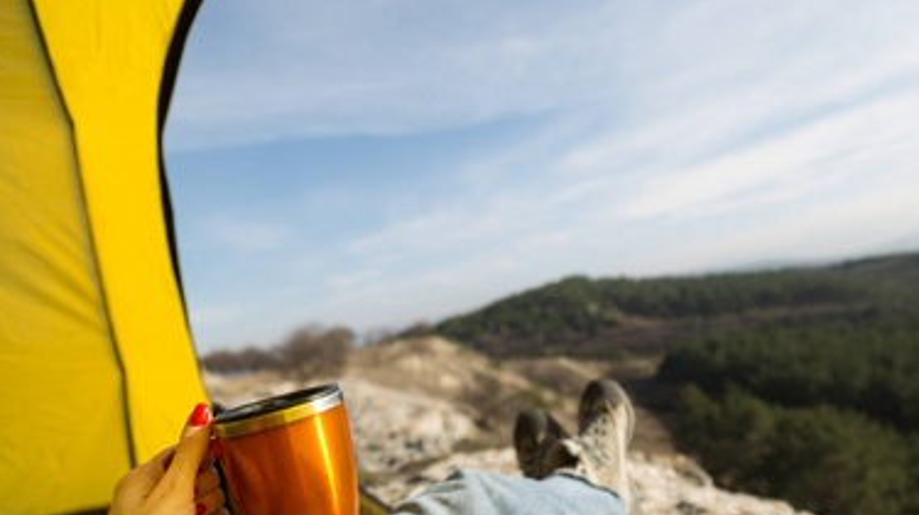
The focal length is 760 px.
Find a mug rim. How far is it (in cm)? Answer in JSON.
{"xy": [278, 410], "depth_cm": 44.3}
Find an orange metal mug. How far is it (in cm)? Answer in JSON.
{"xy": [292, 486], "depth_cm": 46.0}
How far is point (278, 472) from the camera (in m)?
0.453
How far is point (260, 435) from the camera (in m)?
0.446
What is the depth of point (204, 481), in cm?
48.7
